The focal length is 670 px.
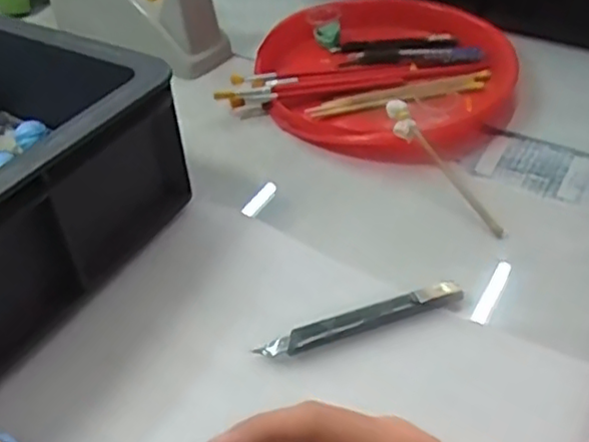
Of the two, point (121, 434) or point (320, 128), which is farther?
point (320, 128)

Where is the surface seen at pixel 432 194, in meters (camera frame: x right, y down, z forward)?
(0.111, -0.021, 0.536)

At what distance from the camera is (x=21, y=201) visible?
1.303ft

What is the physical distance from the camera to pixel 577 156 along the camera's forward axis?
57.4cm

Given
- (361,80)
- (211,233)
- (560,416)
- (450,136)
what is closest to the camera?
(560,416)

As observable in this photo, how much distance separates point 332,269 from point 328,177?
0.124 metres

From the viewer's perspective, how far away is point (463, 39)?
734 millimetres

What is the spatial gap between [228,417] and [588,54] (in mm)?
571

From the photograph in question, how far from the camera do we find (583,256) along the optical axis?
0.472 metres

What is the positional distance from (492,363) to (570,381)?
0.046 m

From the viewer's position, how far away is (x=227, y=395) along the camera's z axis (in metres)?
0.405

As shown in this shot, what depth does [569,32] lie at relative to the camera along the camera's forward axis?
730mm

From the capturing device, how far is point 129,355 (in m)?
0.433

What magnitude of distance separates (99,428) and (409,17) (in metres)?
0.577

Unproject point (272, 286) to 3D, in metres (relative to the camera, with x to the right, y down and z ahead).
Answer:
(-0.014, 0.044, 0.462)

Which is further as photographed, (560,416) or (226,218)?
(226,218)

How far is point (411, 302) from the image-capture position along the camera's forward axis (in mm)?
441

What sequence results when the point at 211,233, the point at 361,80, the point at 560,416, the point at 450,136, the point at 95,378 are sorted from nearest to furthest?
the point at 560,416, the point at 95,378, the point at 211,233, the point at 450,136, the point at 361,80

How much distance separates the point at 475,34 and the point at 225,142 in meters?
0.308

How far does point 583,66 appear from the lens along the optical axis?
0.719 metres

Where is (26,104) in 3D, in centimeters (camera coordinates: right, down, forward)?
(-22.3, -9.7, 57.0)

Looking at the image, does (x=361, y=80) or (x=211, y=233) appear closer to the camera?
(x=211, y=233)

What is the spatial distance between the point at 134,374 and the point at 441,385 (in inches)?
7.32
